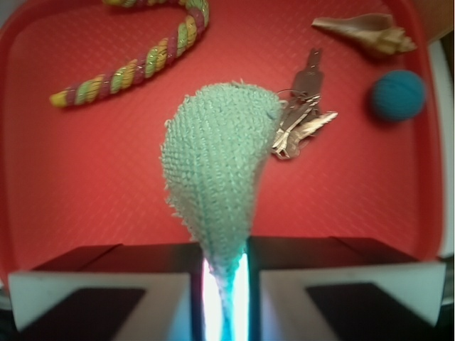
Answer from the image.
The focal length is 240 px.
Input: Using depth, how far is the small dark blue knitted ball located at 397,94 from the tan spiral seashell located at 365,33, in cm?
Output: Best guess: 6.3 cm.
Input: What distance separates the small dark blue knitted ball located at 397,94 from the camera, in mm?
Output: The depth is 174 mm.
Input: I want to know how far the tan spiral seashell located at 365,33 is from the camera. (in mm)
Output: I'd say 190 mm.
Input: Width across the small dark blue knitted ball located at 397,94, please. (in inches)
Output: It's about 1.7 in across.
